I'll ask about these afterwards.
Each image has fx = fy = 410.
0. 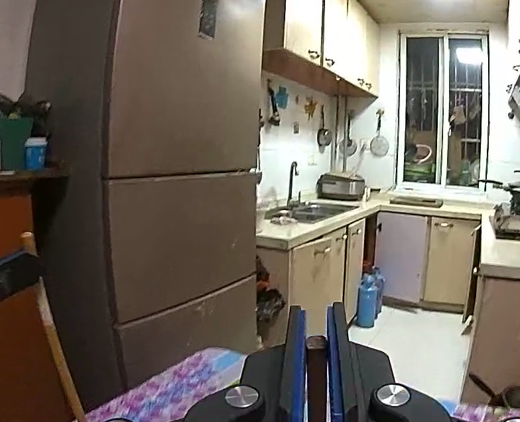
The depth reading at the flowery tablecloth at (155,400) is 0.68 m.
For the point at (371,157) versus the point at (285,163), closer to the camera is the point at (285,163).
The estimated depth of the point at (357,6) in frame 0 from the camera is 2.64 m.
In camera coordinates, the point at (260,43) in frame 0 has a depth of 1.24 m.
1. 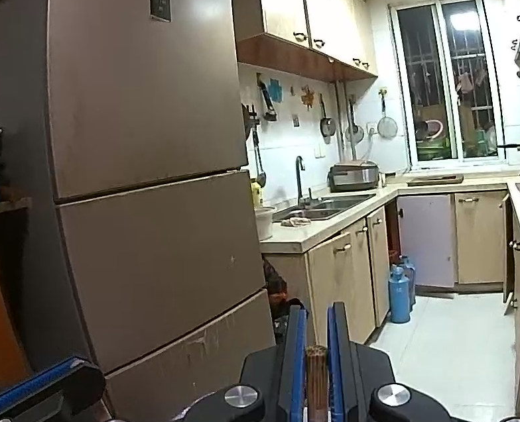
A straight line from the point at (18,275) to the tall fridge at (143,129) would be 0.53 m long.
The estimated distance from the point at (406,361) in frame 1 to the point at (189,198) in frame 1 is 1.57 m.
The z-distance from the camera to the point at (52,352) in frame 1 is 0.89 m.
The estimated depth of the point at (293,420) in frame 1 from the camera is 0.08 m.
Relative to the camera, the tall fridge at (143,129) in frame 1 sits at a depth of 0.83 m.
